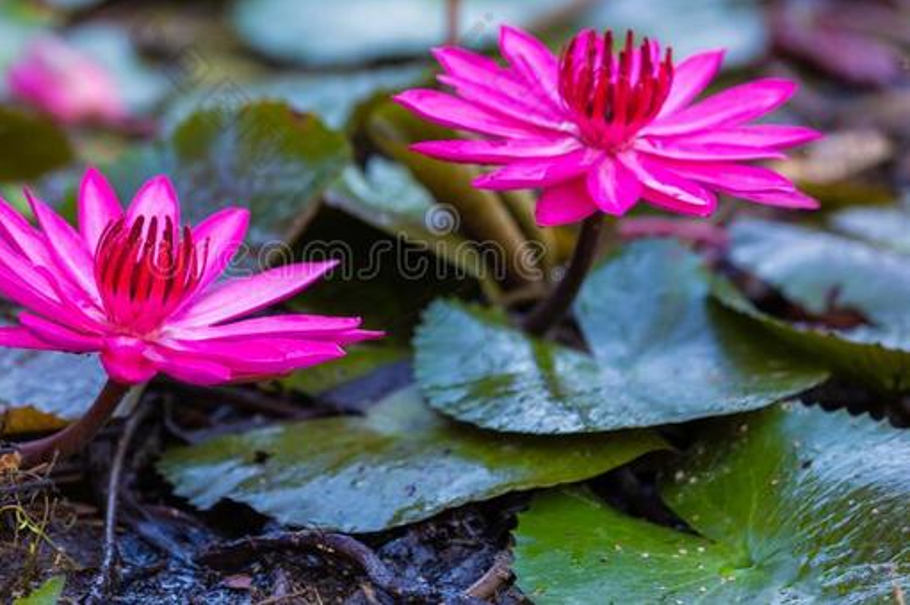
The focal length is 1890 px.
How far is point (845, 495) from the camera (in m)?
0.506
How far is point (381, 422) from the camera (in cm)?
56.6
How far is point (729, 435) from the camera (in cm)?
54.9
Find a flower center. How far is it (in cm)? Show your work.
Location: (613, 86)
Endpoints: (592, 145), (633, 34)
Apparent size = √((633 - 592)² + (145 - 34)²) = 118 px
Actual size ≈ 3.3 cm
Depth = focal length × actual size / apparent size = 1890 × 3.3 / 118 = 52.9 cm
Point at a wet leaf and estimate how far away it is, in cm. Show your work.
Location: (383, 465)
Endpoints: (166, 475), (661, 443)
Apparent size = √((661 - 166)² + (475 - 443)²) = 496 px
Actual size ≈ 14.1 cm
Depth = focal length × actual size / apparent size = 1890 × 14.1 / 496 = 53.7 cm
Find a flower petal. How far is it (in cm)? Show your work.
Location: (495, 150)
Endpoints: (412, 150), (581, 146)
Apparent size = √((581 - 412)² + (150 - 146)²) = 169 px
Actual size ≈ 4.5 cm
Depth = focal length × actual size / apparent size = 1890 × 4.5 / 169 = 50.3 cm
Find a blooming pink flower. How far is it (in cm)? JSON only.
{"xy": [139, 287], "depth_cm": 48.3}
